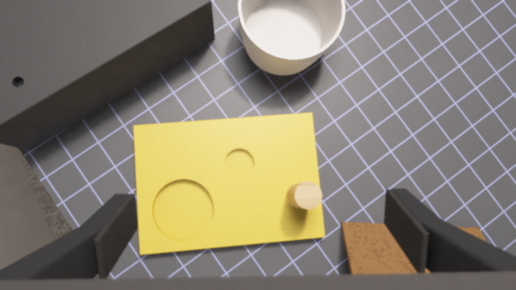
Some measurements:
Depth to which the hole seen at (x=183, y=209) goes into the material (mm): 6
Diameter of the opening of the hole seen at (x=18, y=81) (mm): 6
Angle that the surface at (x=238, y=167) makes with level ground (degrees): 0
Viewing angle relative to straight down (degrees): 8
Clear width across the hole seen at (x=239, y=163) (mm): 21
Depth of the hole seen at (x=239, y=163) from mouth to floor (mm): 4
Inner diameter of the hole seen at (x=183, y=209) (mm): 41
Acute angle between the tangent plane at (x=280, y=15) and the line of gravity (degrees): 90
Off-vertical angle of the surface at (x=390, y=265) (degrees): 47
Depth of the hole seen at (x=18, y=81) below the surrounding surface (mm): 7
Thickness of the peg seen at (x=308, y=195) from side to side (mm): 17
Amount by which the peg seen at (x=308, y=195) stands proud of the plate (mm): 37
